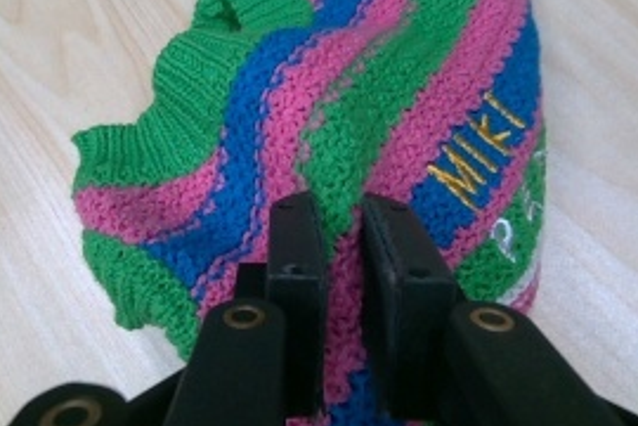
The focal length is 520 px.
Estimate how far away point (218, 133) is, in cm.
13.3
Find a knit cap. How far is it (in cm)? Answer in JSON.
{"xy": [346, 76], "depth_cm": 11.7}
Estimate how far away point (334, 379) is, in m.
0.09
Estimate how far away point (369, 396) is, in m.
0.09
